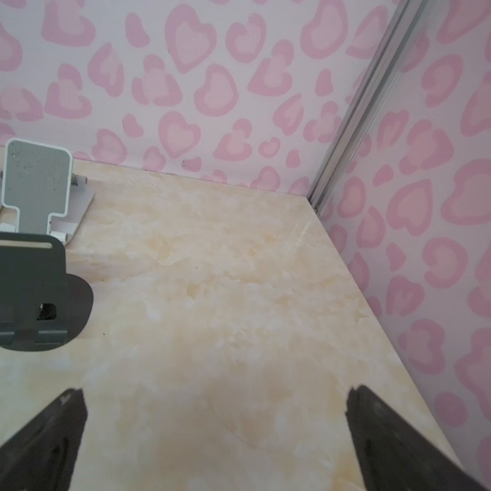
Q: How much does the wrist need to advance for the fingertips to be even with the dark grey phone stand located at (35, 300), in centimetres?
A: around 11.4 centimetres
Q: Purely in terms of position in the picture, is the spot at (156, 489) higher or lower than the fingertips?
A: lower
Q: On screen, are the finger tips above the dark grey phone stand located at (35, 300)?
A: no
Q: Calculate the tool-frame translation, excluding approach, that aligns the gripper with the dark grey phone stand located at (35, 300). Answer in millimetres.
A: left: 137 millimetres and down: 44 millimetres
